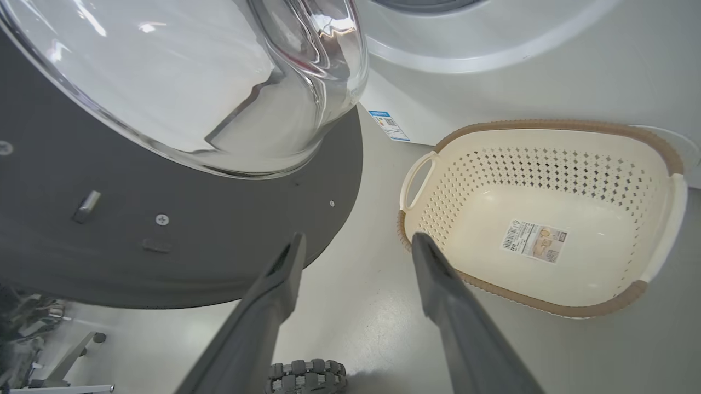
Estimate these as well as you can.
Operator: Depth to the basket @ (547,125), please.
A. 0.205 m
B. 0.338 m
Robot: B. 0.338 m
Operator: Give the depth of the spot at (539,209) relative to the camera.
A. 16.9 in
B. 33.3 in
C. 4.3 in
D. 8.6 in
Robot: A. 16.9 in
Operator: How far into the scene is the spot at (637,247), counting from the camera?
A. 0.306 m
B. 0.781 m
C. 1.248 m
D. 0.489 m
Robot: A. 0.306 m
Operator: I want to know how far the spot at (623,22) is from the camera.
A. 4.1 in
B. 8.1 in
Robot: B. 8.1 in
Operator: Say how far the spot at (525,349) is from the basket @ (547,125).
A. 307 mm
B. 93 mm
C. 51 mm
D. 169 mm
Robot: A. 307 mm
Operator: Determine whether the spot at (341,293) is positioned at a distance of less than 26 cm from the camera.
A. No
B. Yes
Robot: A. No
